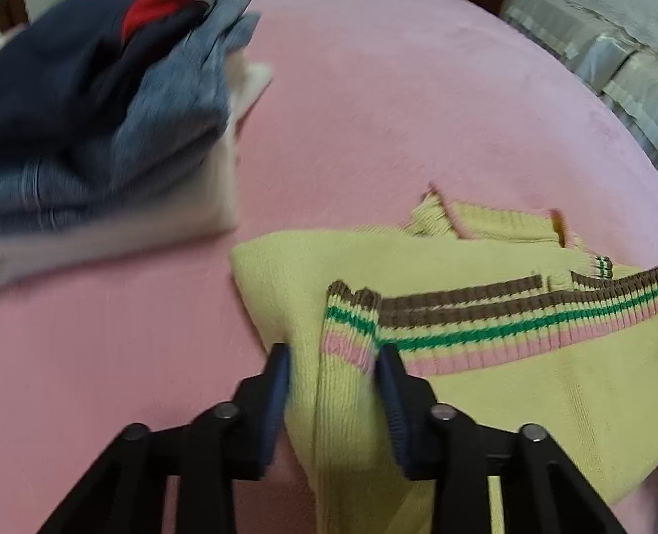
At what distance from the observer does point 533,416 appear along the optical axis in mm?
124

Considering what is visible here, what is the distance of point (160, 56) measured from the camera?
0.405 ft

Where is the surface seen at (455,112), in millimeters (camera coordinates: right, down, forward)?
(133, -164, 281)

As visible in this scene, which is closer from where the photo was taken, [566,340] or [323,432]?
[323,432]

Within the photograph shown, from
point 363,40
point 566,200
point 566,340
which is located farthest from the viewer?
point 363,40

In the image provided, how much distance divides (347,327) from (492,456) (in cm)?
8.2

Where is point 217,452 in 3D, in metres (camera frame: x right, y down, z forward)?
(-0.026, 0.043, 0.060)

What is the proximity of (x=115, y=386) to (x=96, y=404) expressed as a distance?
0.018m

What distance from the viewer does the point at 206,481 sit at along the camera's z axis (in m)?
0.051

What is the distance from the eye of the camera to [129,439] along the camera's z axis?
0.060m

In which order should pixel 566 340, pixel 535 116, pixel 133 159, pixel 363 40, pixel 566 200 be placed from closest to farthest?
pixel 133 159, pixel 566 340, pixel 566 200, pixel 535 116, pixel 363 40

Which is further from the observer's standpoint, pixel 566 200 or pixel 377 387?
pixel 566 200

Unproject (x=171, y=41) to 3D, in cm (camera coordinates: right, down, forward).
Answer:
(-9.3, -13.4, 13.0)

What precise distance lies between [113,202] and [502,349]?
0.727ft

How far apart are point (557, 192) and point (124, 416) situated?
0.382 m

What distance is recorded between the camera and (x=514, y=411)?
12.6 cm

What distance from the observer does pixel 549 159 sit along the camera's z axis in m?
0.265

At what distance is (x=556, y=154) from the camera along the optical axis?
0.275 metres

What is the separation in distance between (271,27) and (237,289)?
460mm

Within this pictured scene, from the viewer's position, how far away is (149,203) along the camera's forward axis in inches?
5.94

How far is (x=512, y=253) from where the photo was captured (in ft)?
0.576

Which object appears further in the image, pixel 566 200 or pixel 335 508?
pixel 566 200

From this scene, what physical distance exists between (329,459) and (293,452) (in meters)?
0.026
